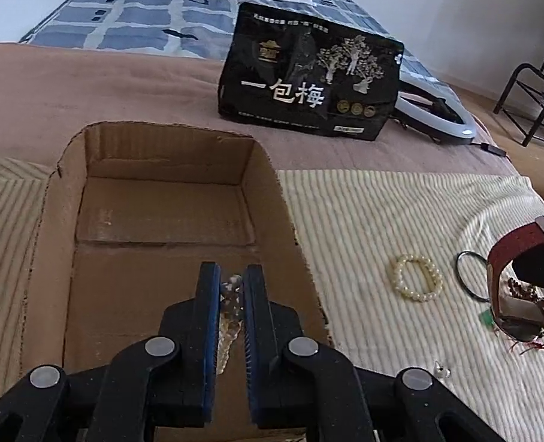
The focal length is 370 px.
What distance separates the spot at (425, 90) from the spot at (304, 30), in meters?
Approximately 0.41 meters
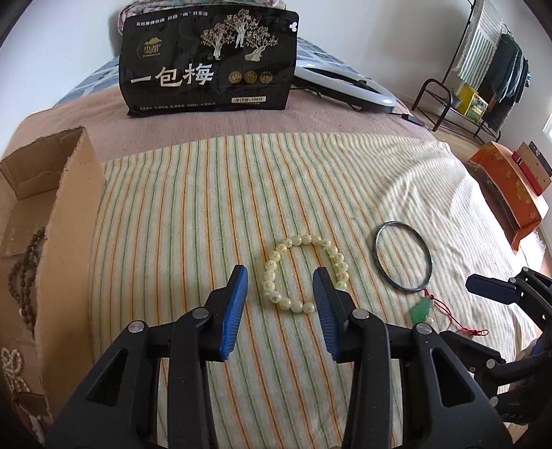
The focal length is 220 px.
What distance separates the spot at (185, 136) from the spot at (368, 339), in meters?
Approximately 0.24 meters
